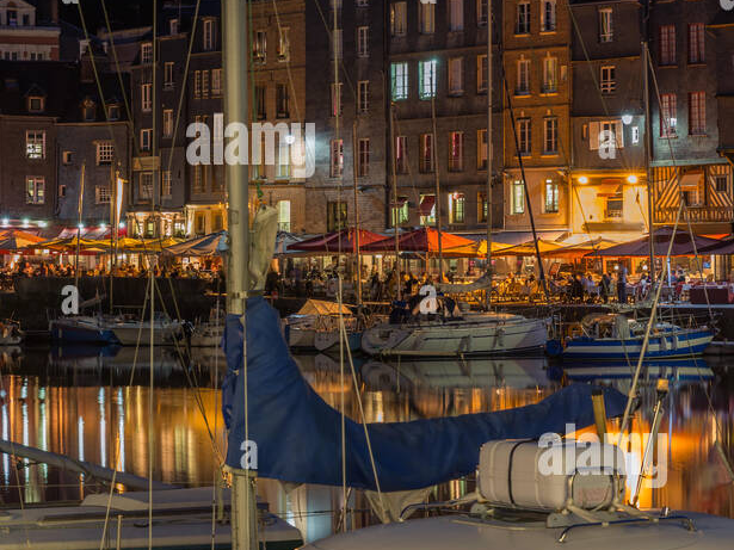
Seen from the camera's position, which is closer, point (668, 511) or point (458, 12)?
point (668, 511)

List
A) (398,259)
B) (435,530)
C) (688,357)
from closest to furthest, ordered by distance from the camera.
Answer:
1. (435,530)
2. (688,357)
3. (398,259)

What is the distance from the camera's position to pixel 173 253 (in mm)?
64654

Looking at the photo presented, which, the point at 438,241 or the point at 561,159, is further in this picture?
the point at 561,159

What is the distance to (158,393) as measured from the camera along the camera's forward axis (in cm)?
5288

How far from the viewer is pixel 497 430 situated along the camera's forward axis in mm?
13780

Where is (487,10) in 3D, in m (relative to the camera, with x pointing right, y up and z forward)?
(5.55, 12.21, 76.36)

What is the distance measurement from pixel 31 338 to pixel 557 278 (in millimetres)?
23301

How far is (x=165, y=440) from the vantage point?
40.9 m

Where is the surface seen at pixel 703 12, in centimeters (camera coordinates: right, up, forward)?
(1459, 1142, 7264)

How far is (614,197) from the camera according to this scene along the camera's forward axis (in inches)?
2948

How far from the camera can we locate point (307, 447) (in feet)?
41.7

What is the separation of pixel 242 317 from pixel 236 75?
1.89m

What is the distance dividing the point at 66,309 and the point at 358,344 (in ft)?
98.4

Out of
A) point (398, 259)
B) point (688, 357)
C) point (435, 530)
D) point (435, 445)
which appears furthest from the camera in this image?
point (398, 259)

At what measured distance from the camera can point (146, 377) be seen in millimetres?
56881

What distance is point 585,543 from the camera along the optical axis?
349 inches

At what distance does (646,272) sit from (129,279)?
23983 mm

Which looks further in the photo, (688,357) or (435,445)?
(688,357)

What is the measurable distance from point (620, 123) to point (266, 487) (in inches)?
1789

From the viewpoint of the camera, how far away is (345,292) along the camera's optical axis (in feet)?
221

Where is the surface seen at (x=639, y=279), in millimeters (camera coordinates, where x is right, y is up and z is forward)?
(11544, -181, 71503)

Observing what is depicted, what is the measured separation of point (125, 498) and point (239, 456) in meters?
2.81
